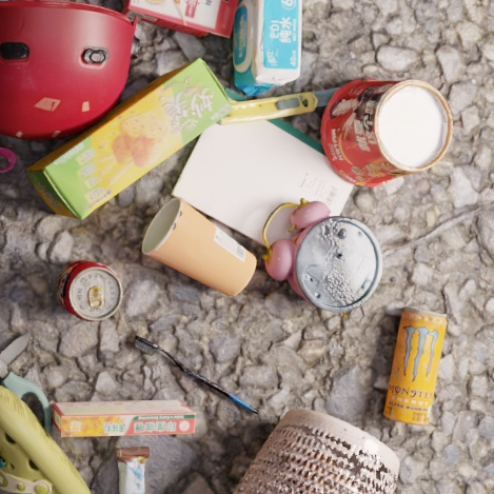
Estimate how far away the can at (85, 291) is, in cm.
110.1
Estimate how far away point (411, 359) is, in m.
1.210
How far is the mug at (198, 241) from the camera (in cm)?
115.0
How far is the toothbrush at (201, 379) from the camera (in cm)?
118.4
